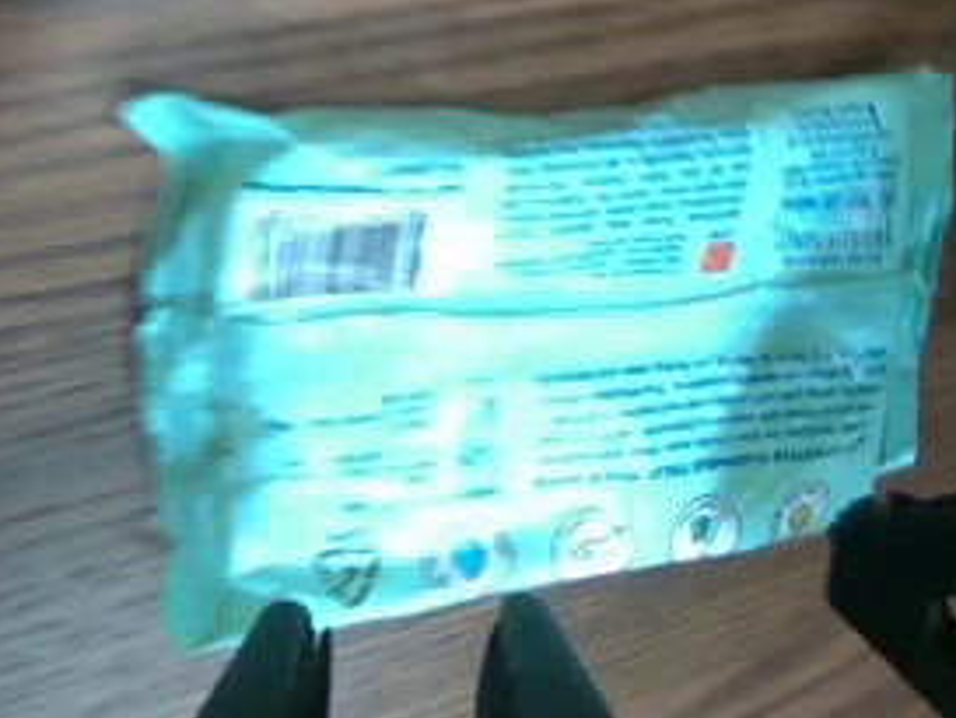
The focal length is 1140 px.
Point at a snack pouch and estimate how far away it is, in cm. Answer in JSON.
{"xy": [527, 341], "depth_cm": 16.1}
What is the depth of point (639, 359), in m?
0.168
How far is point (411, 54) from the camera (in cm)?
16.4
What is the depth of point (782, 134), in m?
0.163
